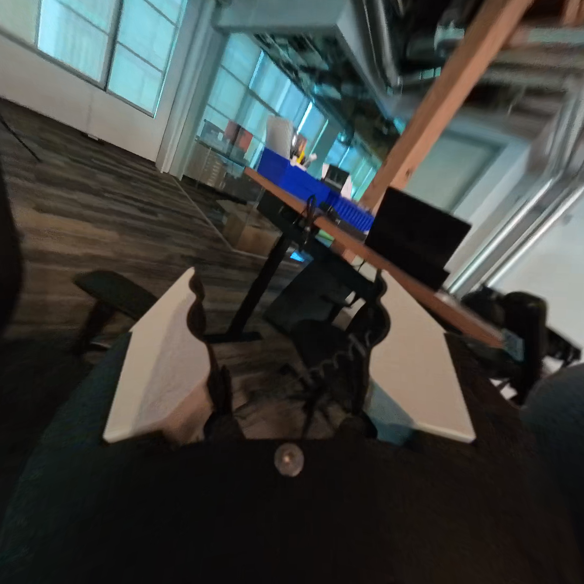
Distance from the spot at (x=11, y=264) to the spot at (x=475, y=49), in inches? roughly 95.3 inches
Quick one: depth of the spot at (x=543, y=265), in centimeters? 258.9 centimeters from the camera.
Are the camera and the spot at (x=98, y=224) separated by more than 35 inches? yes
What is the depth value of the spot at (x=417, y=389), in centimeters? I'd estimate 6.8 centimeters.
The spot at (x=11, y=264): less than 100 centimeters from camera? yes
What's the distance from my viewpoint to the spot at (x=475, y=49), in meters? I'd estimate 1.480 meters.
